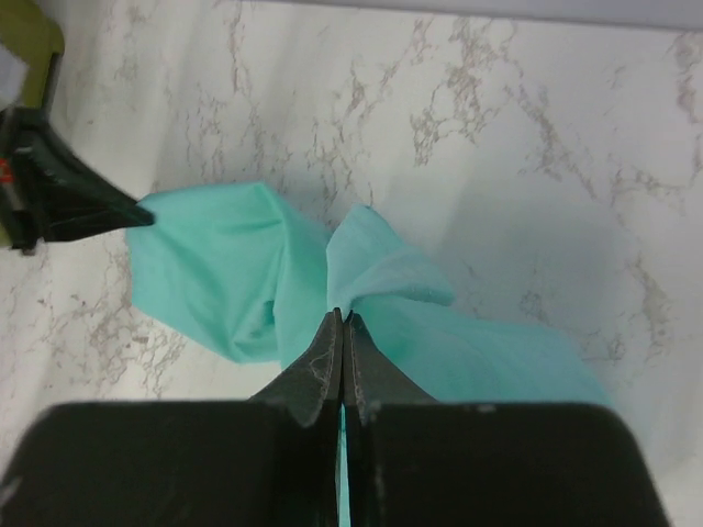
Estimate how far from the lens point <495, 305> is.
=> 0.354 m.
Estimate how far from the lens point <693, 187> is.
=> 0.307 m.
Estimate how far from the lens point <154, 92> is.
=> 0.516 m.
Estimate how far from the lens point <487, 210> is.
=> 0.361 m.
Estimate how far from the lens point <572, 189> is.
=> 0.337 m.
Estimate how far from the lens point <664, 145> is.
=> 0.315 m.
